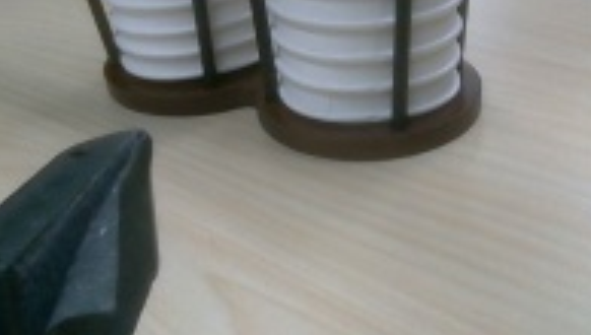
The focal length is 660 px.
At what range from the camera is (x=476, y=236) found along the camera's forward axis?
228 millimetres

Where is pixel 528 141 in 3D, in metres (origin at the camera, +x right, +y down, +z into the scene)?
(0.099, -0.011, 0.275)

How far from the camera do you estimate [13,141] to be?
1.070 ft

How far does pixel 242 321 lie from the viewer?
0.683 ft

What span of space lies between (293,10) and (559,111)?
0.13 meters

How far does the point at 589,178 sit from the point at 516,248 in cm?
5.3

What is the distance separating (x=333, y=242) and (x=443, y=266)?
0.129ft

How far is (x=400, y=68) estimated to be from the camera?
0.26 m

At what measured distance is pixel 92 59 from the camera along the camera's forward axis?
1.327 feet

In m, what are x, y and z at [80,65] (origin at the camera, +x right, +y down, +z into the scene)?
(-0.126, -0.061, 0.400)

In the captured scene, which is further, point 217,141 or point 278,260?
point 217,141

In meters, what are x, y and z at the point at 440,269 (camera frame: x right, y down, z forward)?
(0.048, 0.033, 0.217)

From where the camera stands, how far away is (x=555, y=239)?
0.727 feet

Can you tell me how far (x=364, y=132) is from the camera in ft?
0.90

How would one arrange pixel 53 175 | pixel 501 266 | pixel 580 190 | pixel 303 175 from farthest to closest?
1. pixel 303 175
2. pixel 580 190
3. pixel 501 266
4. pixel 53 175

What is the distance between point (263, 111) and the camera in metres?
0.30

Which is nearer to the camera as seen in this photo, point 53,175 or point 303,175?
point 53,175

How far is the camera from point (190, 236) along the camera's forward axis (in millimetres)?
247

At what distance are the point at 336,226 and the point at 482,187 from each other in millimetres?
59

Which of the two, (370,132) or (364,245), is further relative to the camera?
(370,132)

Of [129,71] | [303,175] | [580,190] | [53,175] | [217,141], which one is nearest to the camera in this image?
[53,175]

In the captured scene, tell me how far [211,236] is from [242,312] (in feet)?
0.14

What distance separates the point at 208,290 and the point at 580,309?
0.379 feet
